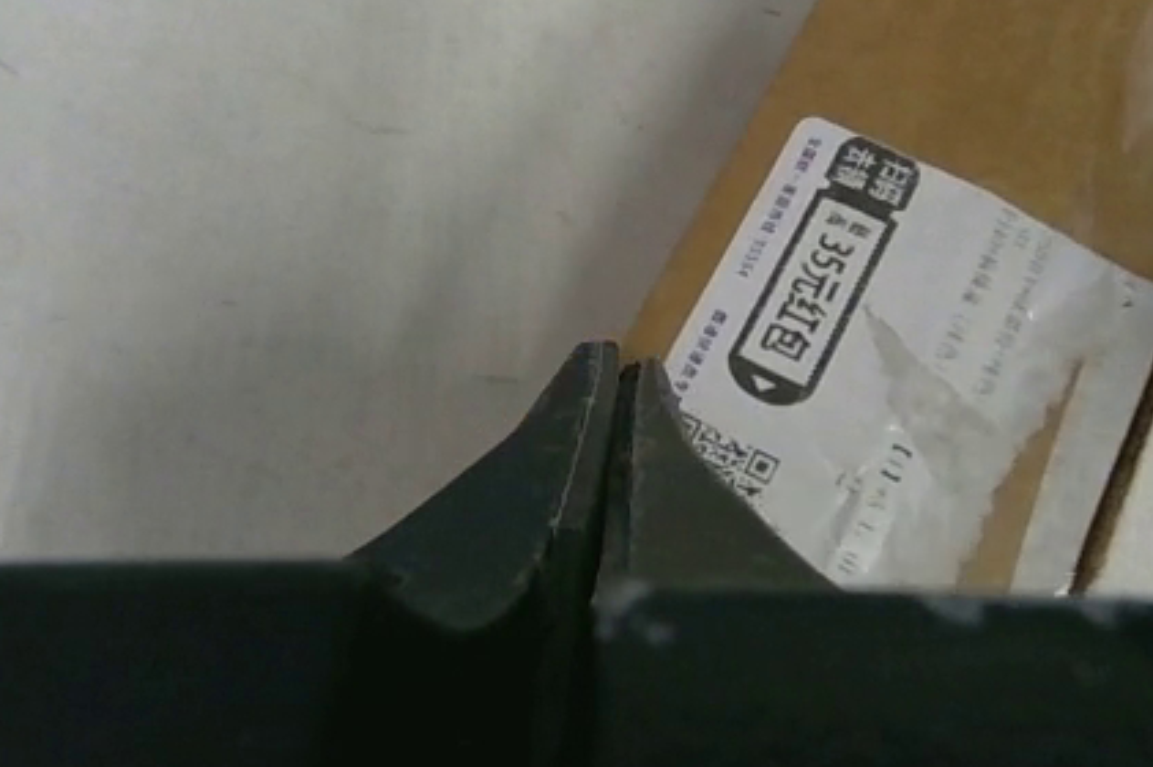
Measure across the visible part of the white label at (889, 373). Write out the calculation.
Real size ≈ 6.7 cm
Edges: (714, 278), (1101, 489)
Apparent size = √((1101 − 714)² + (489 − 278)²) = 441 px
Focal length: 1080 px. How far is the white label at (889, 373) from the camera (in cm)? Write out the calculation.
Depth = focal length × real size ÷ apparent size = 1080 × 6.7 ÷ 441 = 16.4 cm
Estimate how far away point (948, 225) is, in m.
0.17
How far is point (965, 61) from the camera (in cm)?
18.0
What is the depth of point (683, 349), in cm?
16.4
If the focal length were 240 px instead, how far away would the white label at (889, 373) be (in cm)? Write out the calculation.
Depth = focal length × real size ÷ apparent size = 240 × 6.7 ÷ 441 = 3.6 cm
